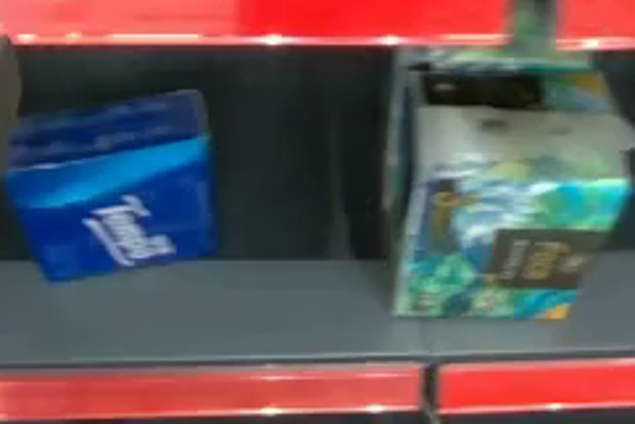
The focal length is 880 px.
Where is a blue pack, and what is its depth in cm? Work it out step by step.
Position in the image: (109, 193)
Opposite edges: (9, 204), (211, 170)
Apparent size = √((211 − 9)² + (204 − 170)²) = 205 px
True size ≈ 15.0 cm
Depth = focal length × true size / apparent size = 880 × 15.0 / 205 = 64.4 cm
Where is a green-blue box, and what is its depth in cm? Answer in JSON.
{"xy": [509, 193], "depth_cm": 56.0}
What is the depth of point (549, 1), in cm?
37.2
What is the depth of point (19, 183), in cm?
62.7
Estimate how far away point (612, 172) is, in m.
0.55
